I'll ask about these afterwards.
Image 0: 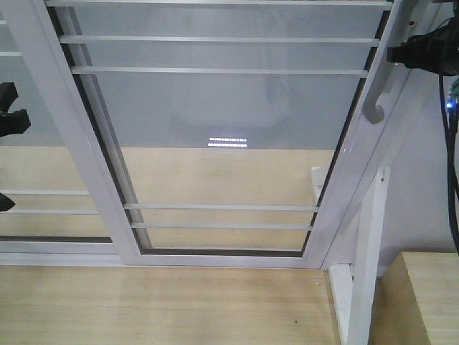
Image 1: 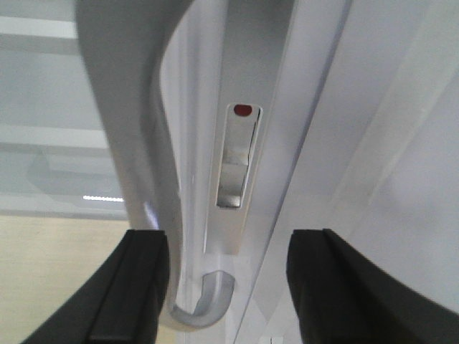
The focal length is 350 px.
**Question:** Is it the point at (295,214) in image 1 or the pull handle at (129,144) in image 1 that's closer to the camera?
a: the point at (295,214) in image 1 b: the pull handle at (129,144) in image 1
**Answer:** b

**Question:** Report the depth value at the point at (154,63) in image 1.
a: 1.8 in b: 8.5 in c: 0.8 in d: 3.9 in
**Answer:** d

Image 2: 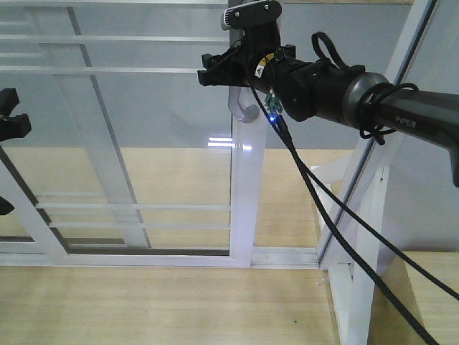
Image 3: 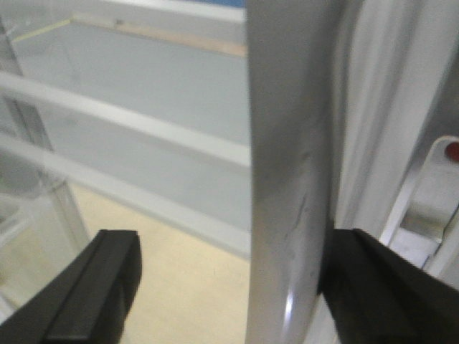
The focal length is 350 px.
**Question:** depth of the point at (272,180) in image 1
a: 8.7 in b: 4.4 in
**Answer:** a

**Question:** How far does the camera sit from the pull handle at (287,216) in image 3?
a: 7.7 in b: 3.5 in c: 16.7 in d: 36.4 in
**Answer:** b

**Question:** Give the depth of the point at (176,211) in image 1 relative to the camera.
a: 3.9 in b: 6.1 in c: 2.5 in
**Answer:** b

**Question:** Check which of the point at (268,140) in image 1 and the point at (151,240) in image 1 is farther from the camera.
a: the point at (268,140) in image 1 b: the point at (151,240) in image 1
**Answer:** a

